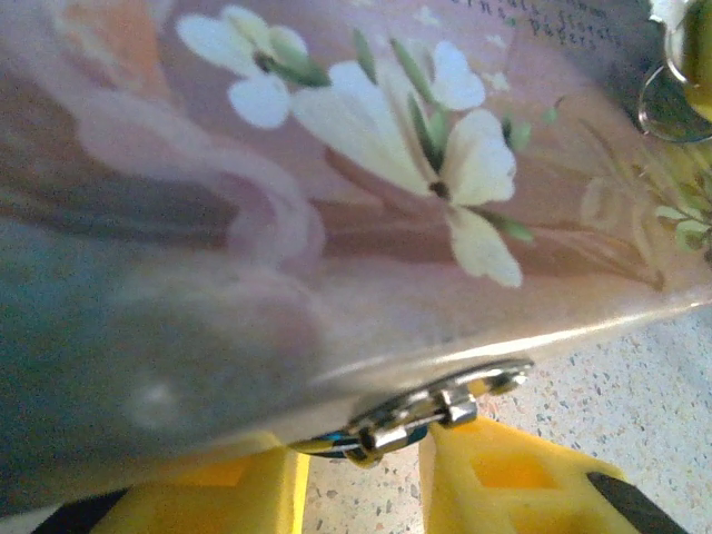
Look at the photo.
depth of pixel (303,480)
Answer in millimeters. 87 millimeters
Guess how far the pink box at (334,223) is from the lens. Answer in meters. 0.034 meters
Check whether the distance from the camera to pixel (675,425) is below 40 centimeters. yep
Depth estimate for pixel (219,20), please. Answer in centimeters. 3.7 centimeters
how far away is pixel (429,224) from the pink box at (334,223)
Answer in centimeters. 1.0 centimeters
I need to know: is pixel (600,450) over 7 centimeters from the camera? yep
